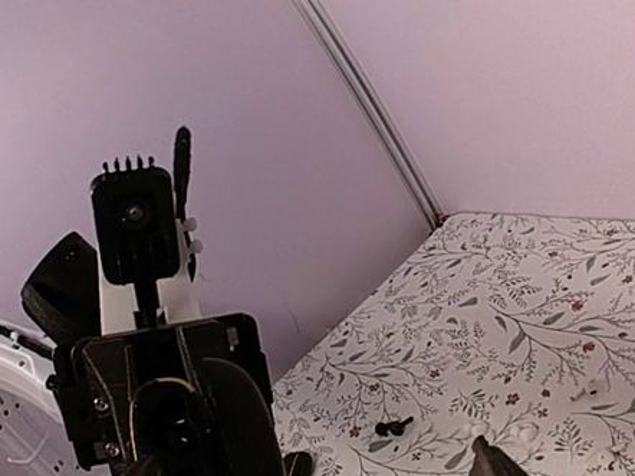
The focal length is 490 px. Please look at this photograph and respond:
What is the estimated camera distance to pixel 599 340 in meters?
0.483

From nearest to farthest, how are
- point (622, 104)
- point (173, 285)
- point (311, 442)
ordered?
point (173, 285) < point (622, 104) < point (311, 442)

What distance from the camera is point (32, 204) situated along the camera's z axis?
665 millimetres

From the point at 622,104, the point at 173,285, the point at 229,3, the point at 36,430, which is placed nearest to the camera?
the point at 173,285

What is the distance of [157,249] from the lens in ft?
0.670

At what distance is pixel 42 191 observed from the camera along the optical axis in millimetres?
670

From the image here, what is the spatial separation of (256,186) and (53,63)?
39.9cm

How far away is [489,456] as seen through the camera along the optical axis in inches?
3.29

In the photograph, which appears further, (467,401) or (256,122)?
(256,122)

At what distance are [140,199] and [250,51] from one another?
27.24 inches

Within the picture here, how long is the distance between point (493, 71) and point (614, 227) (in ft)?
0.937

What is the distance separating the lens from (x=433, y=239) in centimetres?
90.6

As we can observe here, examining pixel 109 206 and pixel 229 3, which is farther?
pixel 229 3

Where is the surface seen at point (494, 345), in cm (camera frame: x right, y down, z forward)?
(22.5, 13.7, 58.5)

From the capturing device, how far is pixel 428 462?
49.1 centimetres

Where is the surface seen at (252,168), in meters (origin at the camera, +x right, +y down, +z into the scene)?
(-0.112, -0.118, 0.830)

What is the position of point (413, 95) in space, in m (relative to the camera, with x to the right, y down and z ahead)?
(0.168, -0.248, 0.824)

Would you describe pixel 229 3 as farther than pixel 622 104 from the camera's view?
Yes

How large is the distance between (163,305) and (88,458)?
86 mm

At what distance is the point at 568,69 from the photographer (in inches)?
21.53

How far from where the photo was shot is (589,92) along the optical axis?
0.542 metres

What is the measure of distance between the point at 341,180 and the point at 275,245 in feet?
0.578

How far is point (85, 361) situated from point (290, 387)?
1.989ft
